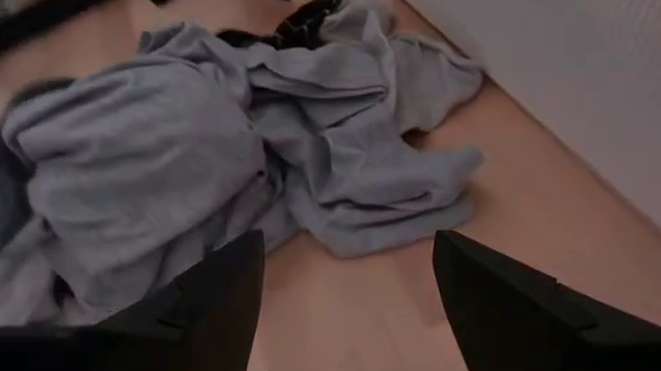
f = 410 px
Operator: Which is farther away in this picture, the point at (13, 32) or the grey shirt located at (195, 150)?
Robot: The point at (13, 32).
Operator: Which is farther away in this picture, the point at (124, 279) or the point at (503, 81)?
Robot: The point at (503, 81).
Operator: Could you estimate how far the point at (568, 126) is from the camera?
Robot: 21.9 centimeters.
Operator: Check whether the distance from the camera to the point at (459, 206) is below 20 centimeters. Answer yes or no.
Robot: No.
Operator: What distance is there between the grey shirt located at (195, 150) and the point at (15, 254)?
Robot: 15.3 centimeters.
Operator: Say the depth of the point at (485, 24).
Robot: 24.0 centimeters.
